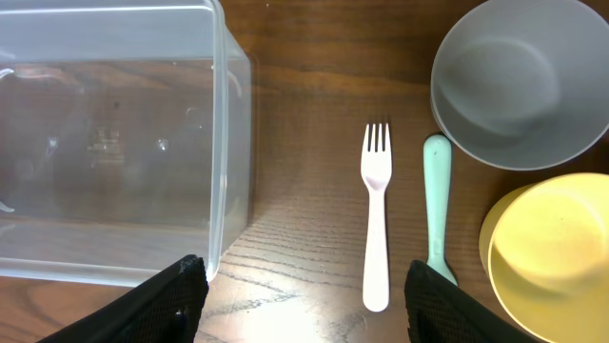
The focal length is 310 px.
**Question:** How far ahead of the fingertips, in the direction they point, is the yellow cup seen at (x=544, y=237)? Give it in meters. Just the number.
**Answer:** 0.134

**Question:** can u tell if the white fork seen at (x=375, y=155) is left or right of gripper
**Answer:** right

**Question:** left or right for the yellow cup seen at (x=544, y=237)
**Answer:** right

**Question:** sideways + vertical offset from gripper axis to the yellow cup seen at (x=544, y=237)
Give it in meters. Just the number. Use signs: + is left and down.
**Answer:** -0.198, 0.083

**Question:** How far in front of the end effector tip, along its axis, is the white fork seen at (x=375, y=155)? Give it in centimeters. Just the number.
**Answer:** 17.4

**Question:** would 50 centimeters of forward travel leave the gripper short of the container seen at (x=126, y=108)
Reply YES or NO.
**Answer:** NO

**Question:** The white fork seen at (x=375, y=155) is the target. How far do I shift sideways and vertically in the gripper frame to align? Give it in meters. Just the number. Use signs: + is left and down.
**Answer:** -0.062, 0.027

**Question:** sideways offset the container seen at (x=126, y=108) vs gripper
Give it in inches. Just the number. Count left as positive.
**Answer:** 6.8

